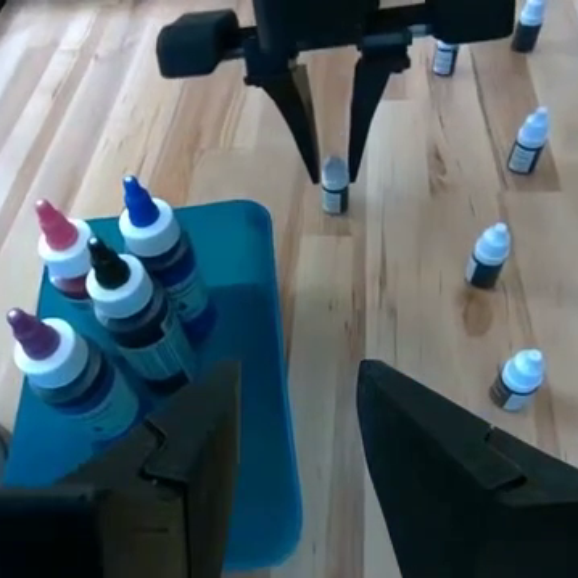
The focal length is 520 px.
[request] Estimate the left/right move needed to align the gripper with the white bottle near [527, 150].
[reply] 17.0cm to the right.
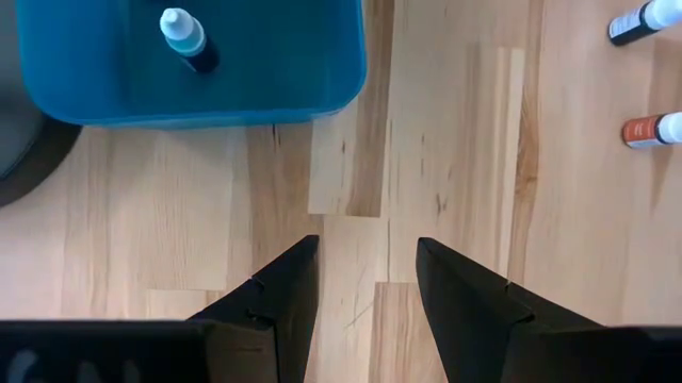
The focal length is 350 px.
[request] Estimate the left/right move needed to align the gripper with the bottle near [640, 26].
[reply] 17.1cm to the right.
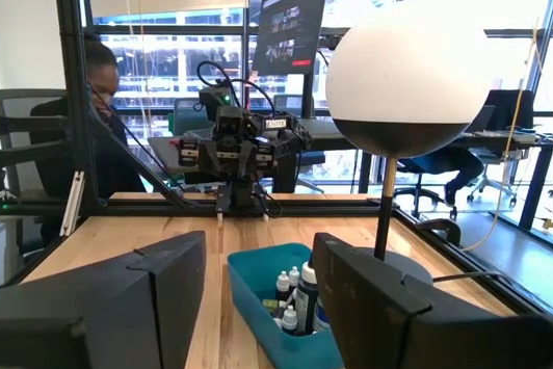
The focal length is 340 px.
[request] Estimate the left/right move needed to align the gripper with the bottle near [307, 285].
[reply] 7.8cm to the right.
